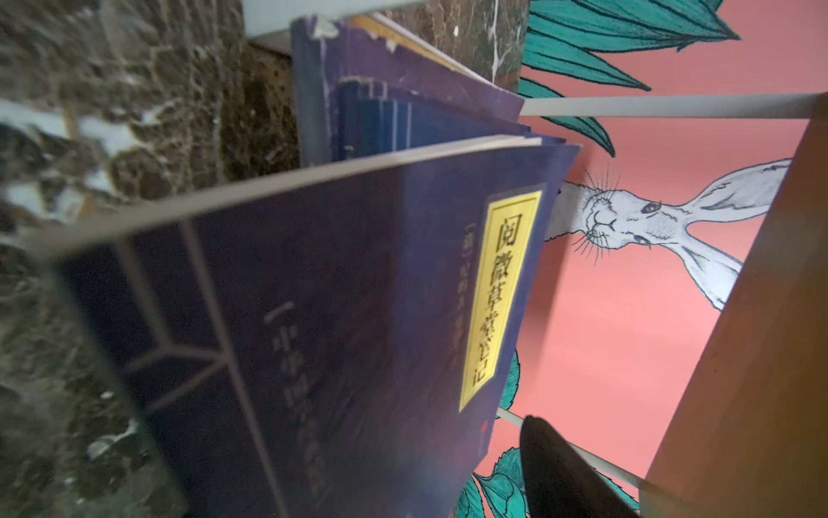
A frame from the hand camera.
- Distance and direction, both horizontal and vertical, from the gripper's aim to the thin white metal rod at column 677, row 103? Use inches. Spell it out.
- Right seven inches, then up four inches
- What forward distance along the gripper's pointing direction separates the fingertips from the thin white metal rod at column 677, row 103? Use inches. Spell it out.
- Six inches
